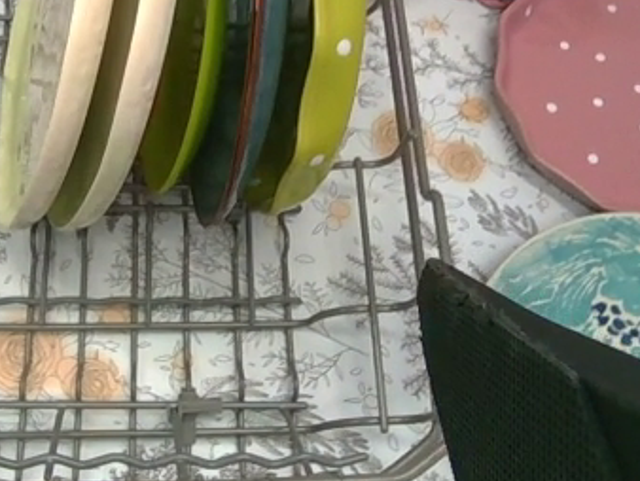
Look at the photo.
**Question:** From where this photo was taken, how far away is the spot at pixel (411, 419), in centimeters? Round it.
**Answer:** About 39 centimeters

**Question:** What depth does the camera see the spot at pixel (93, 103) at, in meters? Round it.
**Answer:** About 0.29 meters

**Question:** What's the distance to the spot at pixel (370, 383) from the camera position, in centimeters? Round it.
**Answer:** About 43 centimeters

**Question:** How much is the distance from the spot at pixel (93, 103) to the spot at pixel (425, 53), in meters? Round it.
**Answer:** About 0.28 meters

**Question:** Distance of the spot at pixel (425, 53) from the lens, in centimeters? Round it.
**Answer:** About 51 centimeters

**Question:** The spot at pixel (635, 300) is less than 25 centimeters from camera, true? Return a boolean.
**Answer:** False

